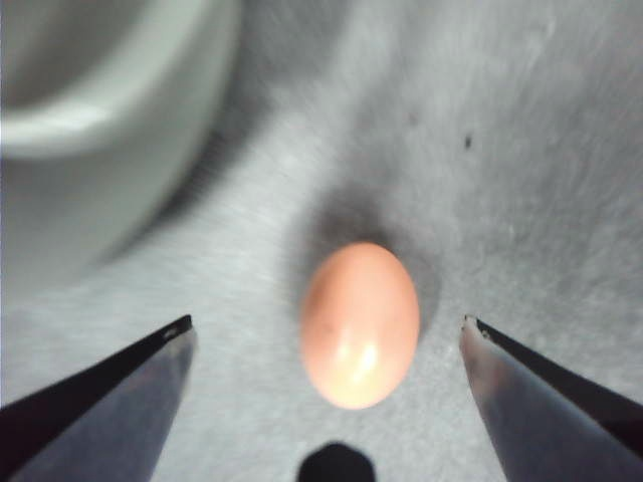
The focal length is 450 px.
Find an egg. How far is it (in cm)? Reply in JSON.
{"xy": [361, 323], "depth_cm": 15.5}
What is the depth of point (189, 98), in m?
0.142
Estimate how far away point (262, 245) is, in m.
0.196
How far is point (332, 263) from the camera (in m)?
0.167
